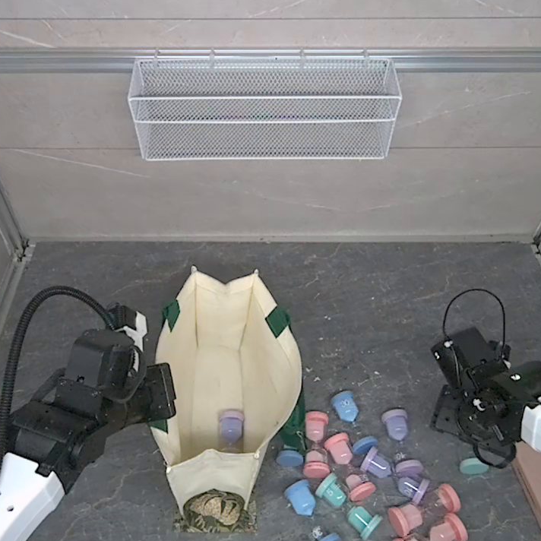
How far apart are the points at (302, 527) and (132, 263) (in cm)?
64.4
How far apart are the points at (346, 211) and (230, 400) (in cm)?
48.1
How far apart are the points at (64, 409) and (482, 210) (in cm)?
98.5
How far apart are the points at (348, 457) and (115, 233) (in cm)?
72.2
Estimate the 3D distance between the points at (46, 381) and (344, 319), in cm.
65.1
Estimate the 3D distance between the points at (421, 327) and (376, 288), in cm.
12.4
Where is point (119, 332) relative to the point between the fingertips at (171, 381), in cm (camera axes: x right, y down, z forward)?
-4.4, -7.8, -11.9
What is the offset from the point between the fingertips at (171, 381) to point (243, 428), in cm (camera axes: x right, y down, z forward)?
9.9, 10.3, 14.3
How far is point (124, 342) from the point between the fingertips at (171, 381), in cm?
21.3
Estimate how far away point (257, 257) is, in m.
1.205
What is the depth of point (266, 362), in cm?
87.6
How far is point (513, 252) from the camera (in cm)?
123.4
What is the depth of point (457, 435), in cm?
76.0
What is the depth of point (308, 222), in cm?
122.5
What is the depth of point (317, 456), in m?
0.900
